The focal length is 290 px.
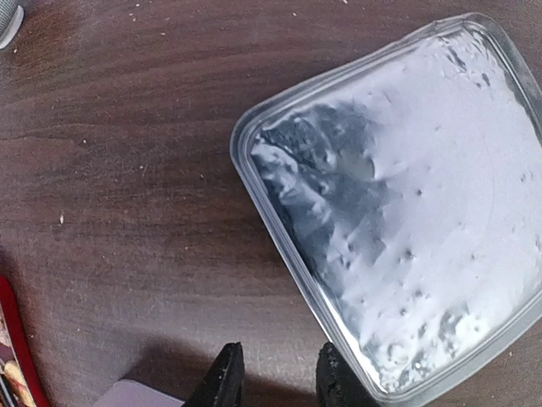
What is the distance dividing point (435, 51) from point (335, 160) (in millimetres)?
94

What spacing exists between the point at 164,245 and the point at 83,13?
19.5cm

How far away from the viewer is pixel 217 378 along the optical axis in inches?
2.68

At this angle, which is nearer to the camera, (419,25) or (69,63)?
(419,25)

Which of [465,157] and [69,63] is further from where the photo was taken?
[69,63]

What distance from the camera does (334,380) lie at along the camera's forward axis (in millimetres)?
67

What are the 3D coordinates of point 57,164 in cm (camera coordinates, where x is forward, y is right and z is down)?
(15.5, -14.8, -2.5)

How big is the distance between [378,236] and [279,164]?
0.202ft

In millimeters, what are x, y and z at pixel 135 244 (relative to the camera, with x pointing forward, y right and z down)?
(149, -80, 24)

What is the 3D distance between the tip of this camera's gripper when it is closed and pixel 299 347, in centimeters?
5.6

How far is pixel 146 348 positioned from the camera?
148 millimetres

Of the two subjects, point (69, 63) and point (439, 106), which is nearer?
point (439, 106)

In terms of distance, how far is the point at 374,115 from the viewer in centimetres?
13.7

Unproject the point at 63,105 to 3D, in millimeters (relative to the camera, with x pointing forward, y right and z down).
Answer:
(156, -148, -67)

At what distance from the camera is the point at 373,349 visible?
0.442 ft

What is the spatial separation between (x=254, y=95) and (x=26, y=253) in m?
0.201

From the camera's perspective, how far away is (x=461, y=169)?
0.133 m

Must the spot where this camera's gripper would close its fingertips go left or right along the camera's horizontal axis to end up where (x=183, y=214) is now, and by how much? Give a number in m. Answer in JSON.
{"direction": "left", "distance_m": 0.050}

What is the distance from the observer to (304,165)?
0.140 m

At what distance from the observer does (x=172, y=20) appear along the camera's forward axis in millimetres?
150

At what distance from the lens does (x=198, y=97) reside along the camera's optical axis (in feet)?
0.483

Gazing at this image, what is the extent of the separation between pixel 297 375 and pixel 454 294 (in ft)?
0.323

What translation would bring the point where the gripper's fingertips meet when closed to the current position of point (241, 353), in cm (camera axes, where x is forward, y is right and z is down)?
(0.8, -1.4, 0.4)

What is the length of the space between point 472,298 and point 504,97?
0.123 meters

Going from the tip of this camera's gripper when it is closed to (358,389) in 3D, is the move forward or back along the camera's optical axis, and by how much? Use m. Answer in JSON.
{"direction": "back", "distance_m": 0.031}
